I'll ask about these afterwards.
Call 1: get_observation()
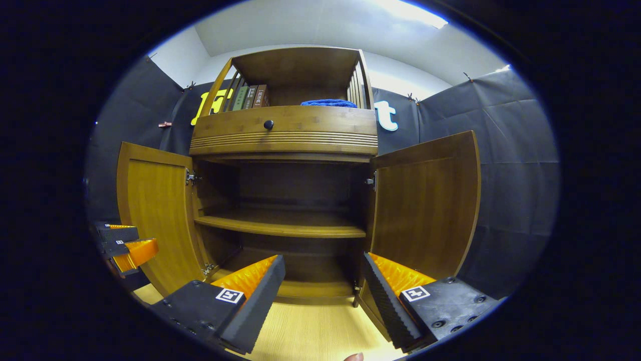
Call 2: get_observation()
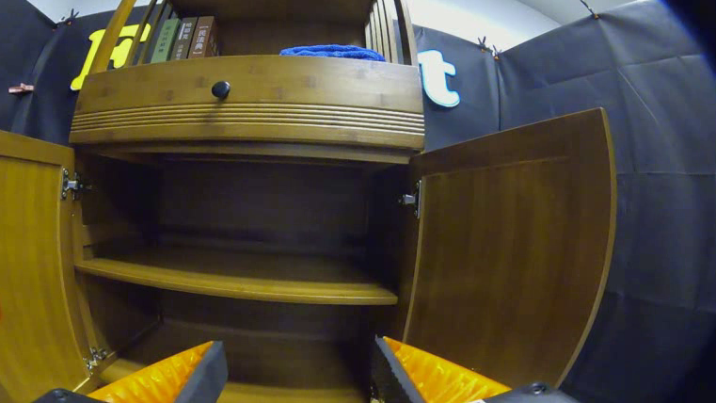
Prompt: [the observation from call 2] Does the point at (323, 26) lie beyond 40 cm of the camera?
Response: Yes

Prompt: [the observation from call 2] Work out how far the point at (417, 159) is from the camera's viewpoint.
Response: 42 cm

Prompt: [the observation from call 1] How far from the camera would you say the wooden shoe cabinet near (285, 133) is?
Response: 38 cm

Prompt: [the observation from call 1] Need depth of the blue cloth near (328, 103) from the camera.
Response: 49 cm

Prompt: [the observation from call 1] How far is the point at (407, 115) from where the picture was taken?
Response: 111 cm

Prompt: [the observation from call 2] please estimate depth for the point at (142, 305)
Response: 56 cm

